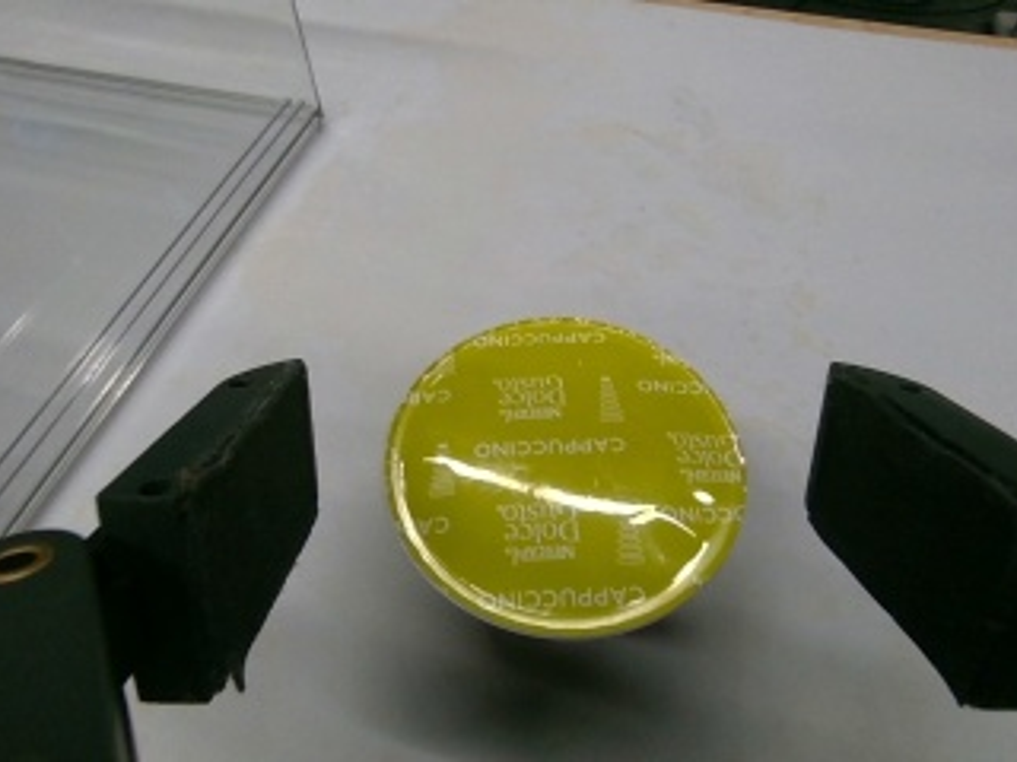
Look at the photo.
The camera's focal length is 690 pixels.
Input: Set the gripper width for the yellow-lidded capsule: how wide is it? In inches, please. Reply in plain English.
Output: That'd be about 2.0 inches.
